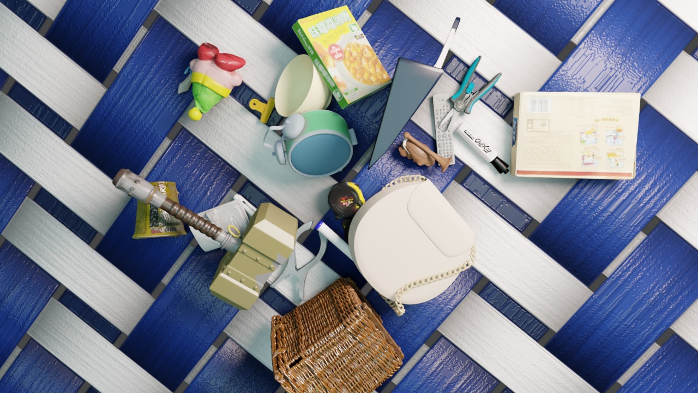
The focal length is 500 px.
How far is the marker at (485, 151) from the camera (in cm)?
94.2
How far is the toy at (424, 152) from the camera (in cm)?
94.1
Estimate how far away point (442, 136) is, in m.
0.943
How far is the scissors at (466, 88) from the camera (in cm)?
93.1
